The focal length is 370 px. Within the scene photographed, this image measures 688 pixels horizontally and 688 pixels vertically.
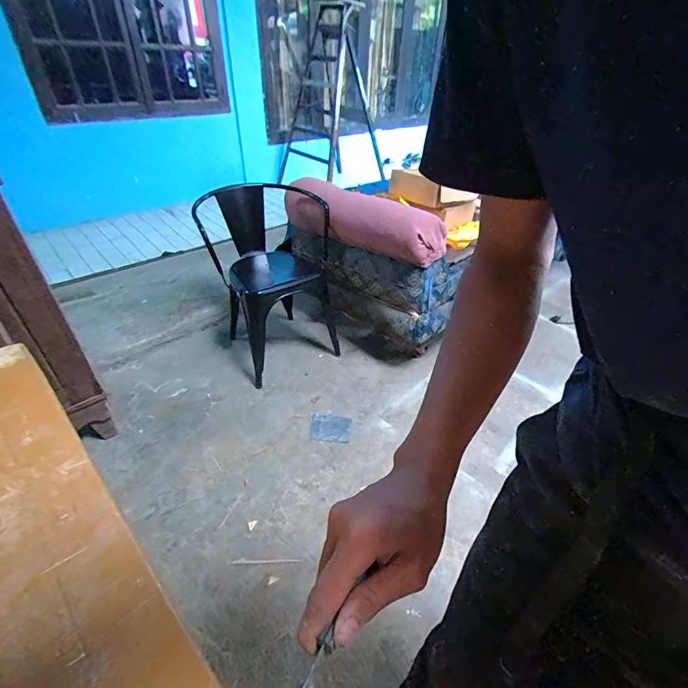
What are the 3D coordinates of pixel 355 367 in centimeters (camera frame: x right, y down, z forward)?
(5.1, 10.7, 167.7)

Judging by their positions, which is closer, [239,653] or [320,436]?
[239,653]

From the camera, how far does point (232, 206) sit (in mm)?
1554

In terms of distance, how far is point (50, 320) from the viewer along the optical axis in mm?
1080

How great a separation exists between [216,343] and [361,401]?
0.785 meters

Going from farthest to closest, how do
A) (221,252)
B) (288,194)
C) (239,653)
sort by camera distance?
(221,252) > (288,194) > (239,653)

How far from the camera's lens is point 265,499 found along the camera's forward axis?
117.5 cm

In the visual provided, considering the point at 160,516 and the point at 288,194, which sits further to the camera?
the point at 288,194

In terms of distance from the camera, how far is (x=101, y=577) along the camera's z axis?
27.4 centimetres

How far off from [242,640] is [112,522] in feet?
2.555

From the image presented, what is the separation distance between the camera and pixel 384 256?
4.784 ft

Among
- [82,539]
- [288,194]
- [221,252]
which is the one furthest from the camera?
[221,252]

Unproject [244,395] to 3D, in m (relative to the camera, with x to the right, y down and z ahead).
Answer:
(-0.406, 0.210, 1.527)

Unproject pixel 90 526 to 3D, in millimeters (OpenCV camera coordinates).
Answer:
(-208, 149, 306)

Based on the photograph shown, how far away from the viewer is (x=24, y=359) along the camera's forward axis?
0.471m

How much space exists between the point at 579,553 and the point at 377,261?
4.037ft

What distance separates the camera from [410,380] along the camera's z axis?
1.619 metres

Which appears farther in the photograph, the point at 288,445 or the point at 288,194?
the point at 288,194

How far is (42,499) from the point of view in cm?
32.2

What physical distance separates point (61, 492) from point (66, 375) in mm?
1000

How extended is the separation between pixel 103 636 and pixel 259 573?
855mm

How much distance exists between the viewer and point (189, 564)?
39.11 inches

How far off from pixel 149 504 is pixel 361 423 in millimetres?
743
